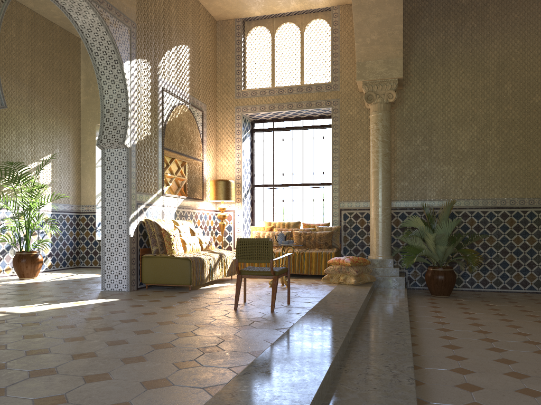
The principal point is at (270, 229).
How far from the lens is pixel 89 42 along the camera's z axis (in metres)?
9.67

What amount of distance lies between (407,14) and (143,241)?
9.71 meters

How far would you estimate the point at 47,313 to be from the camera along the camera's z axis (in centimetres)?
750

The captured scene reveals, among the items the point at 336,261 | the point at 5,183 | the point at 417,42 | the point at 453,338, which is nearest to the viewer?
the point at 453,338

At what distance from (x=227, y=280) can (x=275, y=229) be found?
8.19 ft

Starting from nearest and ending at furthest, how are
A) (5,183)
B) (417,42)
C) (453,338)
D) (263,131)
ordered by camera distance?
(453,338)
(5,183)
(417,42)
(263,131)

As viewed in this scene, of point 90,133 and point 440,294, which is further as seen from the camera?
point 90,133

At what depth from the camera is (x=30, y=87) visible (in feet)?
46.2

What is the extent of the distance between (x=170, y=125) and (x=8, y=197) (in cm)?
537

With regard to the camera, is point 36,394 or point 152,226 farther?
point 152,226

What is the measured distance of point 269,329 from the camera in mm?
6272

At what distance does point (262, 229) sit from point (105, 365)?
9547 mm

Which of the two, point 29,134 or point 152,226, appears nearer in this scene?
point 152,226

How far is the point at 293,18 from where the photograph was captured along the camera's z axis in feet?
47.5

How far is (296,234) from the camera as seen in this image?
13.4 meters

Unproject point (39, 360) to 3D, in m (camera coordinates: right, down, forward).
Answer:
(-2.38, 1.36, 4.83)

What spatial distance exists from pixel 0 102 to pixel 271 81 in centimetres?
918

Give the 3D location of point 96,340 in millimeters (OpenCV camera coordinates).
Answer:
(-2120, 1364, 5697)

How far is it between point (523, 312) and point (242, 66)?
10453mm

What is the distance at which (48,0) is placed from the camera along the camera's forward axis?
1352 cm

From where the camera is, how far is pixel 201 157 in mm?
13736

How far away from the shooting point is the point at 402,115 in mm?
13367

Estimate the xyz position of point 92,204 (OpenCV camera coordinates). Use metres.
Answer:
(-6.15, -0.84, 16.13)
